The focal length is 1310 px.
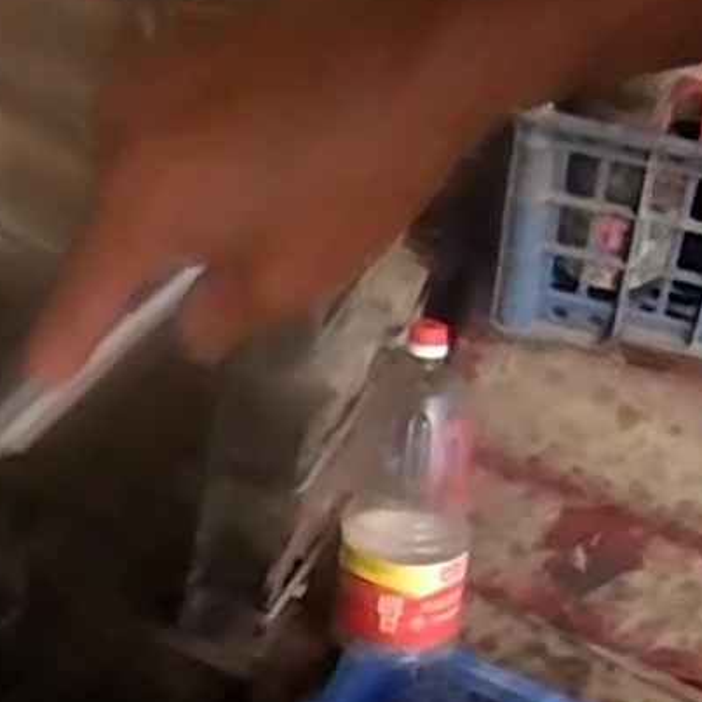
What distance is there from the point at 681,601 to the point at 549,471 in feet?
0.559

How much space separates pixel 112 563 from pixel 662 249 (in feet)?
2.162

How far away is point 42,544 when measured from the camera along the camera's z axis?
1358 mm

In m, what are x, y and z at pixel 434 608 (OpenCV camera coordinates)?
(0.074, 0.228, 1.145)

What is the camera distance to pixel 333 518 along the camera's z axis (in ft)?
4.009

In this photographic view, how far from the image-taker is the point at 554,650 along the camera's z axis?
1.268m

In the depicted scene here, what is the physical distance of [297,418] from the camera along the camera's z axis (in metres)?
1.109

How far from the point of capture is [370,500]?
1.216m

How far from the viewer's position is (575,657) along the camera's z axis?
4.111ft

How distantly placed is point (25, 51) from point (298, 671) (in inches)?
24.09

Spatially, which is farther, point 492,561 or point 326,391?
point 492,561

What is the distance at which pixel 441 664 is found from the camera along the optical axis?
1.202 metres

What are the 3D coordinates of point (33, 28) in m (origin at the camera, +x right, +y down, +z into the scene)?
(-0.227, -0.229, 0.988)

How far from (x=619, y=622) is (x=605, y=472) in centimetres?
14.9

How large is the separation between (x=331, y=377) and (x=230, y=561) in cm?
20.8

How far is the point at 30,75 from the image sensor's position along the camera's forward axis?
102.1cm

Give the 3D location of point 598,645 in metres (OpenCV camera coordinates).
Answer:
(0.231, 0.275, 1.197)

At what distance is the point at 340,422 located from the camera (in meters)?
1.100

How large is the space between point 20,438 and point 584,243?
715mm
